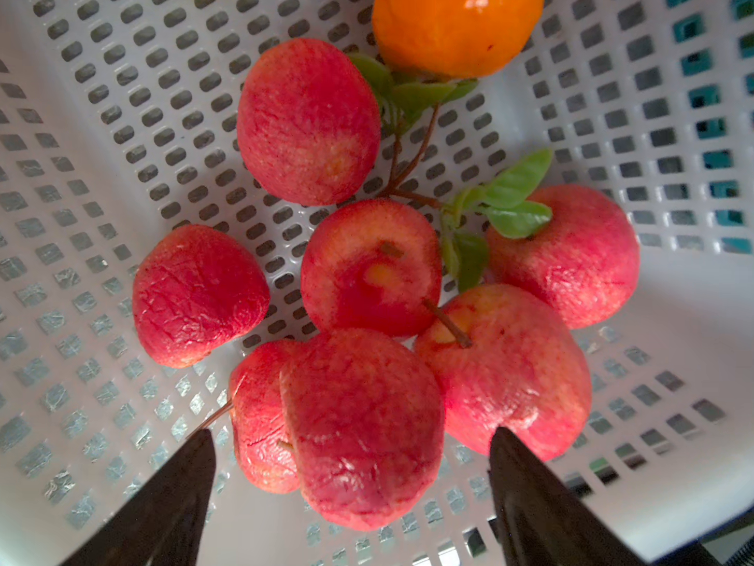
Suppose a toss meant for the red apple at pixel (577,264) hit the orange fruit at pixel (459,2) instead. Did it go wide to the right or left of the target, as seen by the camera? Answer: left
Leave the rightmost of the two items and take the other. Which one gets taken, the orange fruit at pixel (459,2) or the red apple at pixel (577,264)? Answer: the orange fruit
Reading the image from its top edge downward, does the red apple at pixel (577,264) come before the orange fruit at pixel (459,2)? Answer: no
